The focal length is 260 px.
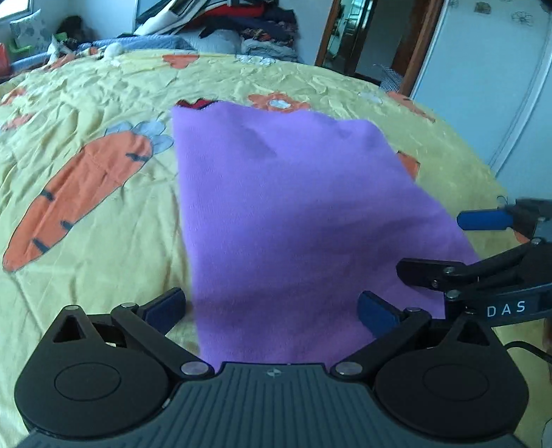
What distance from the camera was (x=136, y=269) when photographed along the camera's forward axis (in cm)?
14.7

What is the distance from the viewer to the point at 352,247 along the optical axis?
0.172 m

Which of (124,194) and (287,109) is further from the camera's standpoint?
(287,109)

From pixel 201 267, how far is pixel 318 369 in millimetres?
99

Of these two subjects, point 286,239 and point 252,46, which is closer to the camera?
point 286,239

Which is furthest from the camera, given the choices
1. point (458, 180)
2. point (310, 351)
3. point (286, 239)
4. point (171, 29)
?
point (171, 29)

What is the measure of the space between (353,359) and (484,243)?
0.283 m

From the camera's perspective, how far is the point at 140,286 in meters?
0.141

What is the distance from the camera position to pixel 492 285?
91mm

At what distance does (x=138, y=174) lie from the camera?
208 millimetres

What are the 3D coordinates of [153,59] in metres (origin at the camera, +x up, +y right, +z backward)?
(0.395, -0.289, -0.483)

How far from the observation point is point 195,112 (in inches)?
10.44

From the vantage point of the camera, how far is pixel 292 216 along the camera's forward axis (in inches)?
6.81

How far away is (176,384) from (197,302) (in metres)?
0.080

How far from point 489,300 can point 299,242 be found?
116mm

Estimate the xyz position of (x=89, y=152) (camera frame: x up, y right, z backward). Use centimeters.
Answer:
(7.8, -19.6, -21.8)

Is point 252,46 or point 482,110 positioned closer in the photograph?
point 482,110

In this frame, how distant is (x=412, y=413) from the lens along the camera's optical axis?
1.53 inches

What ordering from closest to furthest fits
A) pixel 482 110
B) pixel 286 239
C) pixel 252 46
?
1. pixel 286 239
2. pixel 482 110
3. pixel 252 46

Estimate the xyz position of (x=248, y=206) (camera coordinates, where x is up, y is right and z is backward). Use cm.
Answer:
(1.1, -1.8, -17.1)

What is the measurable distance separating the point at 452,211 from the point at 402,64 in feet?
7.898

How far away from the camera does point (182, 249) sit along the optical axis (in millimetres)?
165

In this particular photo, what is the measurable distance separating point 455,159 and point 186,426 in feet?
1.693
